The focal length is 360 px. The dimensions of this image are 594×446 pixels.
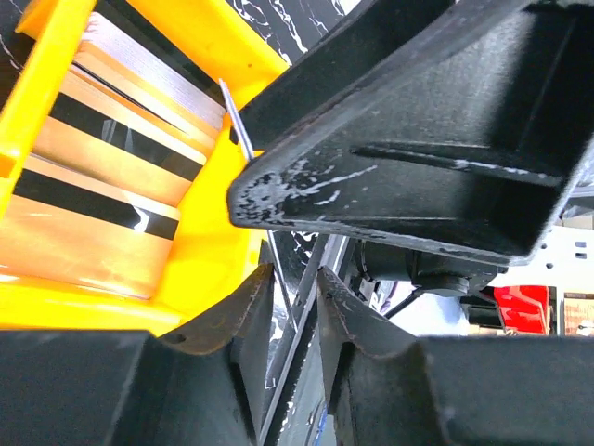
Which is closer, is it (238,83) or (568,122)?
(568,122)

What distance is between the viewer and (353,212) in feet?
0.322

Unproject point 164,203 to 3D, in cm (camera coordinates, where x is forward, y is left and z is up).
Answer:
(21.7, 8.0, 1.3)

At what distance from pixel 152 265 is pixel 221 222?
0.163 feet

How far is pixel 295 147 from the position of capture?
0.086m

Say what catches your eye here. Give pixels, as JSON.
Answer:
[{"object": "edge-on card", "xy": [243, 130]}]

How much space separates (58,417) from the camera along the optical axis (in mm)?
29

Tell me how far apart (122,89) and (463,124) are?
16.7 cm

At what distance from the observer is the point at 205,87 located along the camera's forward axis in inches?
8.81

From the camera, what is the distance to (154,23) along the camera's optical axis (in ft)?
0.630

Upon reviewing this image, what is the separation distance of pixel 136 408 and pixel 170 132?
194 mm

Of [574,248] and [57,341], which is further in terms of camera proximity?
[574,248]

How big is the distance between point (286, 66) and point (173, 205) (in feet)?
0.363

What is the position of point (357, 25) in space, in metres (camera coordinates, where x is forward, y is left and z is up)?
(0.127, -0.021, 0.071)

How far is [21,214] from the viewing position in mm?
163

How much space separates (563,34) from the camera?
0.254ft

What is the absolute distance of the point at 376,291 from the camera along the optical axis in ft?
1.521
